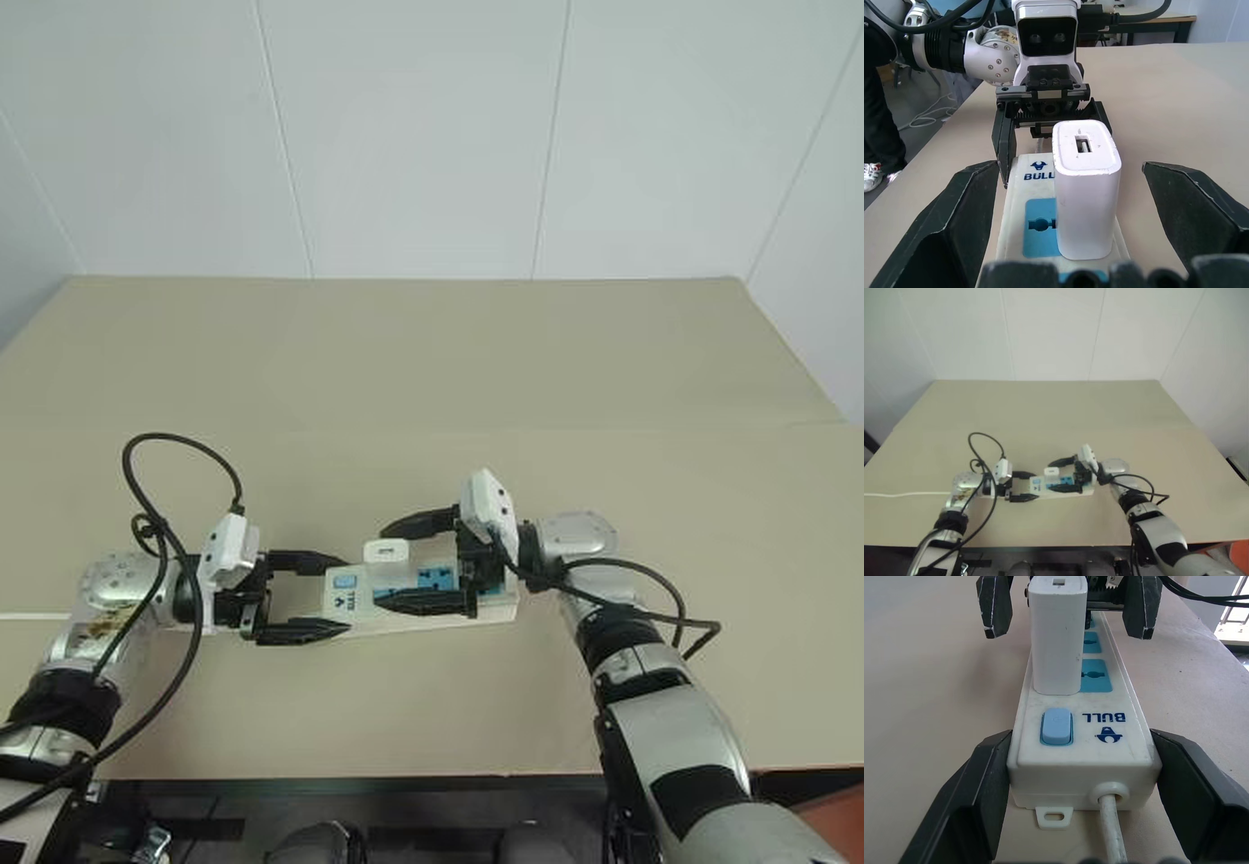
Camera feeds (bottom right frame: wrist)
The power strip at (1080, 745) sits 9.0 cm from the camera.
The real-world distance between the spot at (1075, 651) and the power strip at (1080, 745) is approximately 4.1 cm.
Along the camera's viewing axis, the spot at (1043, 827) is 9.8 cm out.
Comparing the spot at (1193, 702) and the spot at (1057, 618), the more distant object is the spot at (1193, 702).
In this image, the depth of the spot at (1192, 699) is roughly 16.8 cm.
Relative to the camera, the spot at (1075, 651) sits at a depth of 10.3 cm.
